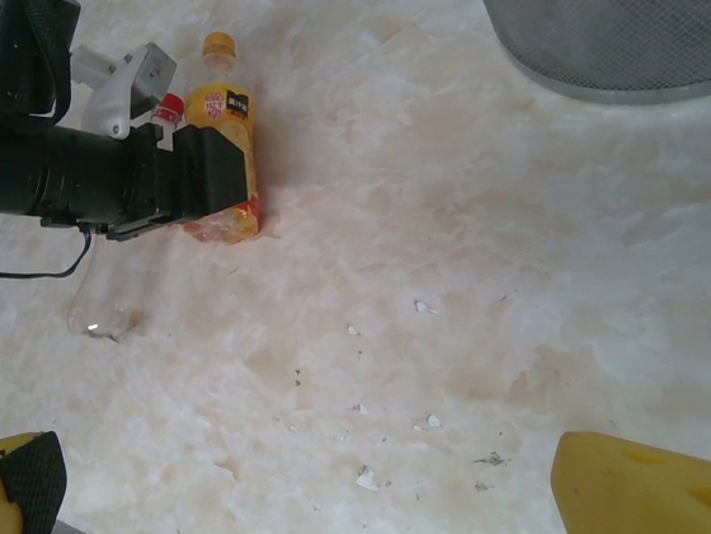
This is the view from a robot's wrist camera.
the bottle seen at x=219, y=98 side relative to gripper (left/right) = left
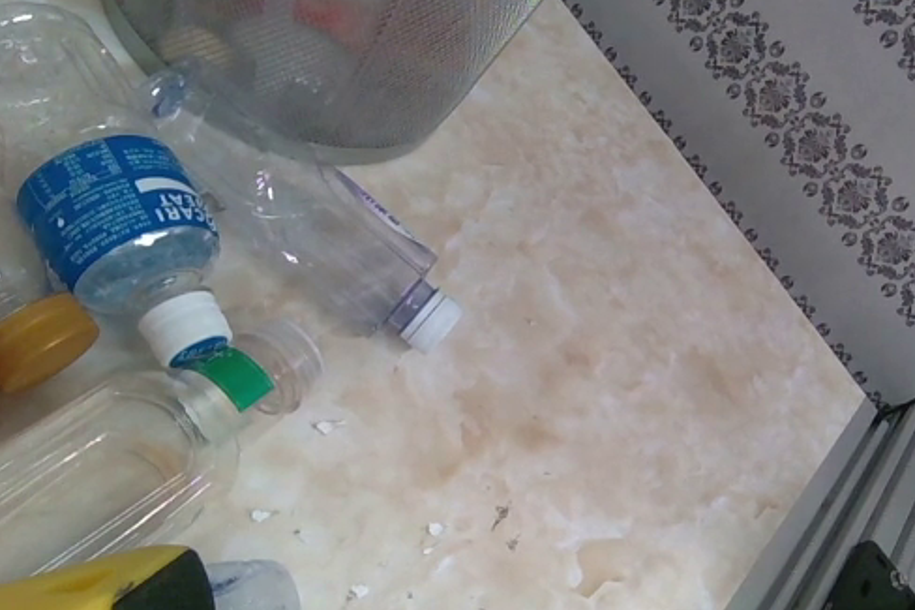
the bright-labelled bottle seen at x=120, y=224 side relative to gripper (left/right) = left
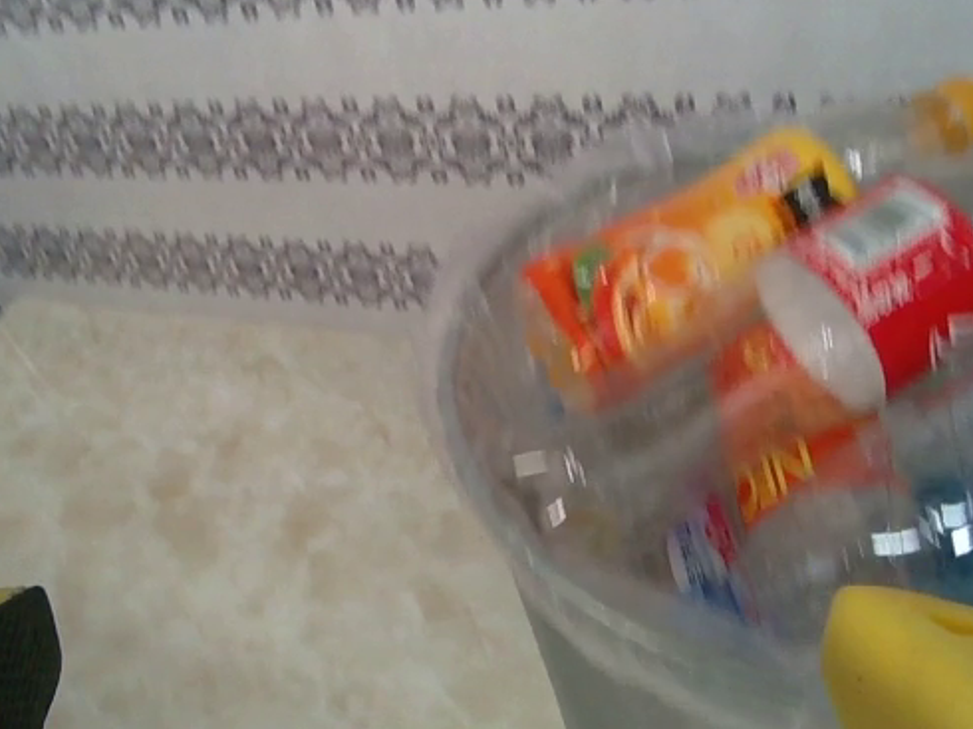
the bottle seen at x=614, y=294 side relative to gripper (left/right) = right
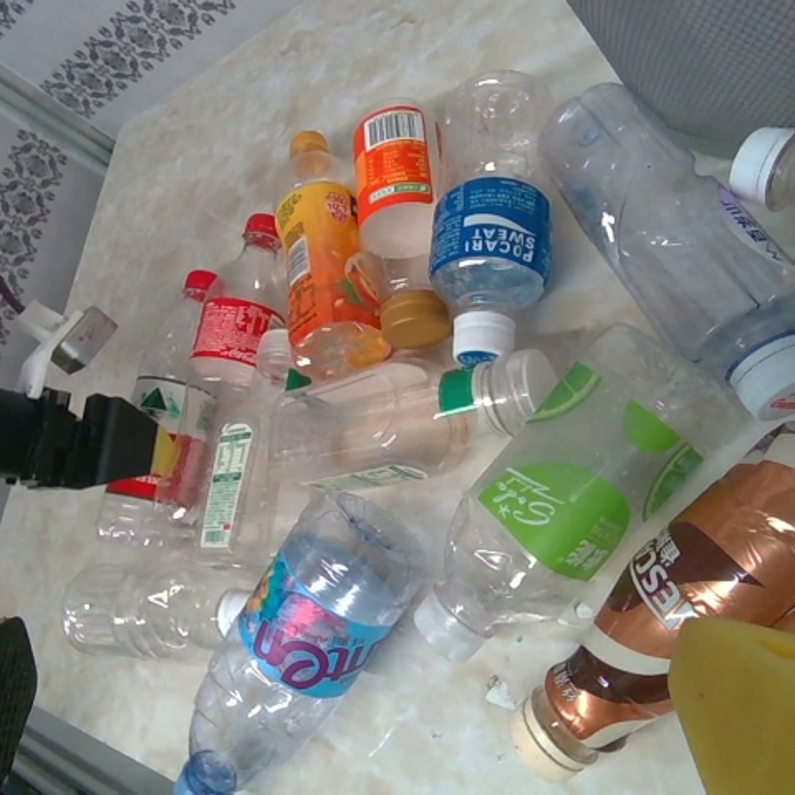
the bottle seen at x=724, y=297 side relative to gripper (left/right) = right
